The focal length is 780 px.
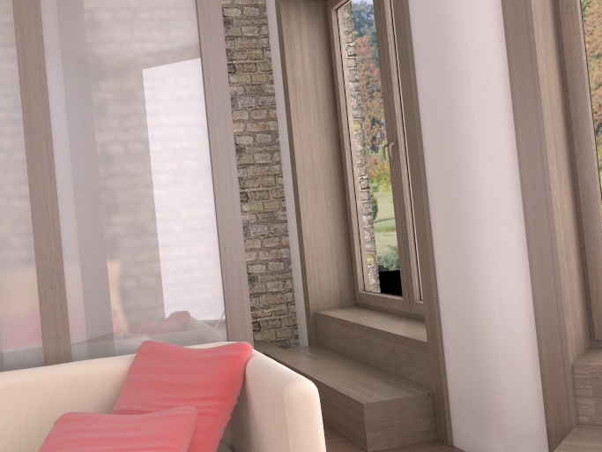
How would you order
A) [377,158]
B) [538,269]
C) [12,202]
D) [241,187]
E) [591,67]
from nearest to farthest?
[12,202] < [538,269] < [591,67] < [377,158] < [241,187]

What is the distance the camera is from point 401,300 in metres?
5.05

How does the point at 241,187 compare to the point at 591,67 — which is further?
the point at 241,187

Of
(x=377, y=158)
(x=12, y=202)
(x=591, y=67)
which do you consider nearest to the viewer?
(x=12, y=202)

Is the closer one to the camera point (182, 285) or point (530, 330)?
point (182, 285)

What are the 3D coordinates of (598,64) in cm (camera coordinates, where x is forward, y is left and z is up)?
(348, -130, 71)

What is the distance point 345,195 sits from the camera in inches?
229

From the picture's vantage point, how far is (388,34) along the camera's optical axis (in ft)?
15.9

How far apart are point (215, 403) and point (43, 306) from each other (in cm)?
86

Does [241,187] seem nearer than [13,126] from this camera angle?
No

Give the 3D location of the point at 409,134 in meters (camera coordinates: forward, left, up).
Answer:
(3.95, -0.54, 0.46)

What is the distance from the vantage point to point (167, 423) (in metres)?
2.30

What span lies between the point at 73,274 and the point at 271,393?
1.08 meters

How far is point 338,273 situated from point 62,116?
10.5 feet

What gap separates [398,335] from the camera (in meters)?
4.38

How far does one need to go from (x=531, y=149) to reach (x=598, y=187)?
18.1 inches

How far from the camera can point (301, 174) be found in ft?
18.7

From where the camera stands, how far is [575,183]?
11.7 ft

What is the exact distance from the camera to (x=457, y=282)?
12.1 feet

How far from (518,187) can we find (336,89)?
2.63m

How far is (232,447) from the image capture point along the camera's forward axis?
2.77 meters

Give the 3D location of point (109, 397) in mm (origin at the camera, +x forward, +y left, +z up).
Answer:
(2682, 659, -591)

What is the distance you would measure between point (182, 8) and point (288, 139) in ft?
9.14
